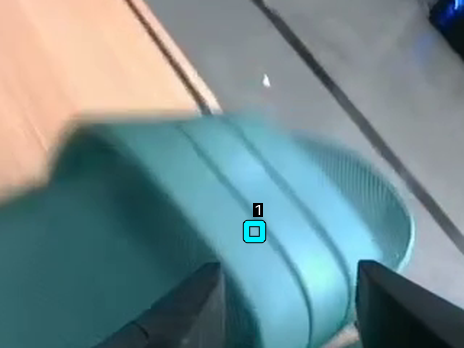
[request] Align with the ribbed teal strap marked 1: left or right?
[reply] Left
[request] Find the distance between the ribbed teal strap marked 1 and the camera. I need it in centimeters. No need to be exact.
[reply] 13 centimeters
